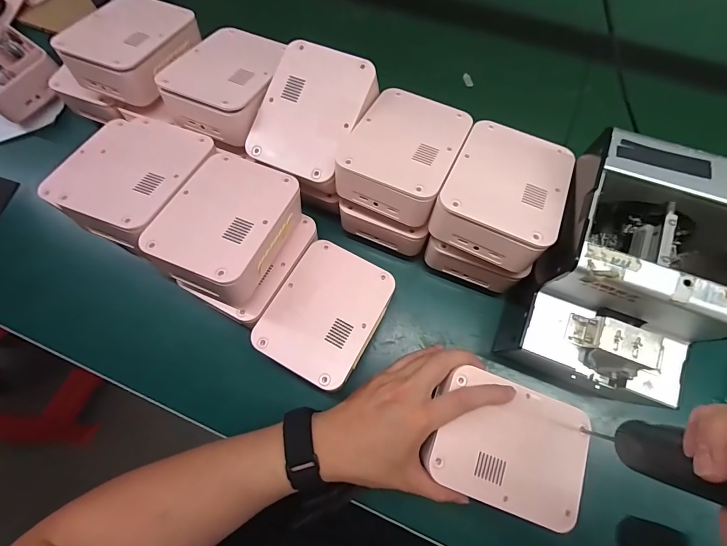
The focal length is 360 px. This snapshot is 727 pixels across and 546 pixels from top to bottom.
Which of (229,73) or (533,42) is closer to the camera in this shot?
(229,73)

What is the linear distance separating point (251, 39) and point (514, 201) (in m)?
0.326

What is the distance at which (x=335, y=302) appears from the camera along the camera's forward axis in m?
0.352

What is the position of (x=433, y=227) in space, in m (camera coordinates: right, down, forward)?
(0.063, -0.041, 0.324)

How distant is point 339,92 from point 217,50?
14.7 cm

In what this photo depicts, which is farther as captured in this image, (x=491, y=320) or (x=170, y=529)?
(x=491, y=320)

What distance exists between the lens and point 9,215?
47.9cm

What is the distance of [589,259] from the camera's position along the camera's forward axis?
25.3 centimetres

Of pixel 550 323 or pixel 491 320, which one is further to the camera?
pixel 491 320

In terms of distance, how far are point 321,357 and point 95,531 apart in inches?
8.33

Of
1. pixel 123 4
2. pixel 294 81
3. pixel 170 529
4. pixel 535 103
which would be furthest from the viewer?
pixel 535 103

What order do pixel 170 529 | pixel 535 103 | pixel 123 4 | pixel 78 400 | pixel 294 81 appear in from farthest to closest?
pixel 78 400 > pixel 535 103 > pixel 123 4 > pixel 294 81 > pixel 170 529

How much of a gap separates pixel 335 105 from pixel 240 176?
0.115m

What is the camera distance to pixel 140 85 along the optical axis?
1.234 feet

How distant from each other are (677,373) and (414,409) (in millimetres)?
210

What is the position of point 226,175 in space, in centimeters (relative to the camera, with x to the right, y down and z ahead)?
(-13.2, -9.4, 34.4)

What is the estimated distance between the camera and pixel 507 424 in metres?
0.313

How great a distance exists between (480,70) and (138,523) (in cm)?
62.4

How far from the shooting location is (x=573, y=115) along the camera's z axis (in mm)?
464

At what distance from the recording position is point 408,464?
30.2cm

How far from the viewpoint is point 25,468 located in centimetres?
102.9

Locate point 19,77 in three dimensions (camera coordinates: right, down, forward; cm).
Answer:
(-43.7, -24.8, 44.7)

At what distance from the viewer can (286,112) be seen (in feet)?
1.145
